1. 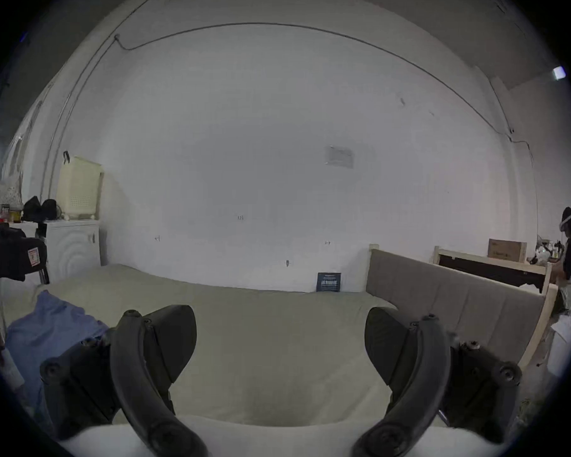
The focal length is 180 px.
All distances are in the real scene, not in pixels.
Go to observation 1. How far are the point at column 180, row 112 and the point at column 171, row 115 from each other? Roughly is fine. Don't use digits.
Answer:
Eighty-four millimetres.
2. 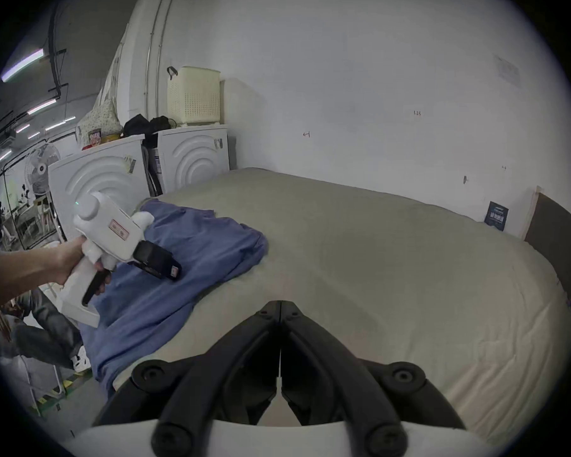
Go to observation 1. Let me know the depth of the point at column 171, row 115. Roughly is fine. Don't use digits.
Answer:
One thousand eighty-one millimetres.
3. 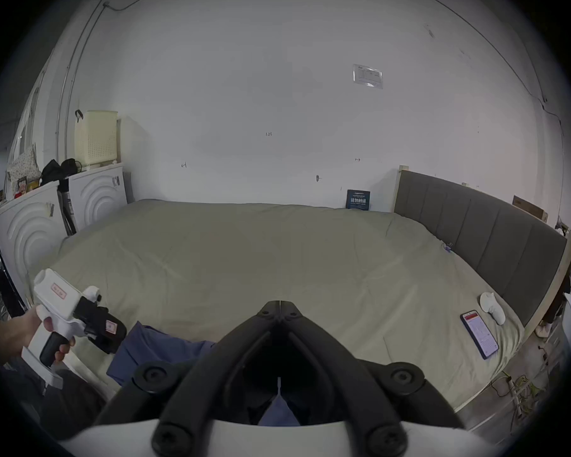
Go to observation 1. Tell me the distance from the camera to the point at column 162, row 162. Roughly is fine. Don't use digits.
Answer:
One thousand ninety-six millimetres.
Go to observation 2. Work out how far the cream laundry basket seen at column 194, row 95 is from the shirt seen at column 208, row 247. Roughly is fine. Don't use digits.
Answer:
One thousand two hundred forty millimetres.
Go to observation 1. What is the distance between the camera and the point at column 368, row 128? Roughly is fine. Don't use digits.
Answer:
One thousand two hundred thirty-six millimetres.
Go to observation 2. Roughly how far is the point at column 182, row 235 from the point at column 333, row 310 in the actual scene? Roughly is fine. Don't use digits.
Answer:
Three hundred eighty-eight millimetres.
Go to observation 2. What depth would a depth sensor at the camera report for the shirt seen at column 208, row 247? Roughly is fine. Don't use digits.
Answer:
Three hundred sixty-four millimetres.
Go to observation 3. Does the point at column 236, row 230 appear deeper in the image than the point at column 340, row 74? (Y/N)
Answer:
N.
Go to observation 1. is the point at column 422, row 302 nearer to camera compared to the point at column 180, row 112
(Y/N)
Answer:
Y.
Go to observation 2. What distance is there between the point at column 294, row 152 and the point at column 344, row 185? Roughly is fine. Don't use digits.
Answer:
Four hundred seventeen millimetres.
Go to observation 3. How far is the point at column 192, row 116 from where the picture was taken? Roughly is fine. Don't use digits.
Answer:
One thousand five millimetres.
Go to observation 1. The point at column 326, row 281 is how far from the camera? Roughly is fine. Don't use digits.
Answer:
One thousand two hundred twenty-nine millimetres.
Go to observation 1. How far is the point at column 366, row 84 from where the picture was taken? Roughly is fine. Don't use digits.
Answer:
One thousand two hundred twenty-two millimetres.
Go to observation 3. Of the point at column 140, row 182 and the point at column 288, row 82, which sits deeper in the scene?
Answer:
The point at column 140, row 182.
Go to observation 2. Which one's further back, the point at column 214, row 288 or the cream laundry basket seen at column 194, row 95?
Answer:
The cream laundry basket seen at column 194, row 95.
